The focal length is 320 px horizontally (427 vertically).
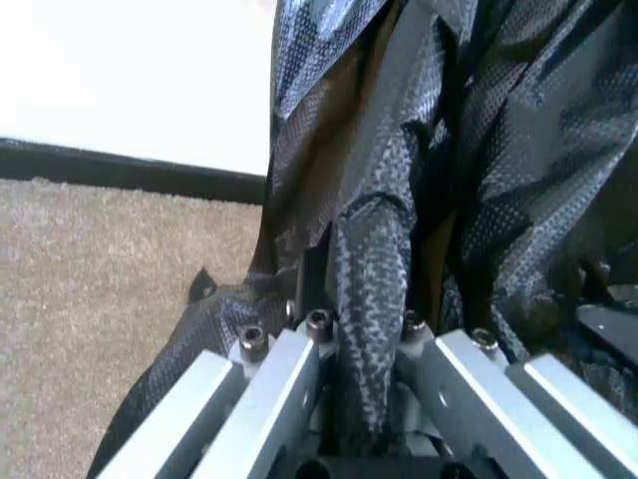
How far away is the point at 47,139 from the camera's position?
41.8 cm

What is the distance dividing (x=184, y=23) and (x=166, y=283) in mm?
260

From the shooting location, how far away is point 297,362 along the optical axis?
77 mm

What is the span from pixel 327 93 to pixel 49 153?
18.71 inches

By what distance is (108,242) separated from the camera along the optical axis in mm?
450

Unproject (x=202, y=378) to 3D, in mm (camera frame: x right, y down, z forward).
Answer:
(-26, 23, 73)

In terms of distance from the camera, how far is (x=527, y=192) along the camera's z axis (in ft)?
0.39

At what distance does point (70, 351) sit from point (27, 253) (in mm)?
115

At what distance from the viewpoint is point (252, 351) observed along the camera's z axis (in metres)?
0.09

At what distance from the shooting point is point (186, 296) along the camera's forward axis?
467 millimetres

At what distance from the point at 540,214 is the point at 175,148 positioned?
18.69 inches

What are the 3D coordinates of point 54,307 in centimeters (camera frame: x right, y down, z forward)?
(-32.3, 6.0, 39.0)

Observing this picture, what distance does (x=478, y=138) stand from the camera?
0.396ft

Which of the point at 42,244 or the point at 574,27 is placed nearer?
the point at 574,27

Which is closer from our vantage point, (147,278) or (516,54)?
(516,54)

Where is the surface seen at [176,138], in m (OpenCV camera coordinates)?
(-0.206, -0.113, 0.467)

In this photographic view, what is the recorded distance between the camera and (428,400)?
0.09m

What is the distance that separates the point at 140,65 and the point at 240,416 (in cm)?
42.6

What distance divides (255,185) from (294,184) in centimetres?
45.1

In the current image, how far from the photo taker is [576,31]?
116 millimetres

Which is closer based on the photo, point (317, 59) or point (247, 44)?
point (317, 59)

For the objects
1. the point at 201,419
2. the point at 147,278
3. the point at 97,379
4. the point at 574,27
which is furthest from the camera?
the point at 147,278

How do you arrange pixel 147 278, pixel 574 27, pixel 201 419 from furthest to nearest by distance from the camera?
pixel 147 278, pixel 574 27, pixel 201 419
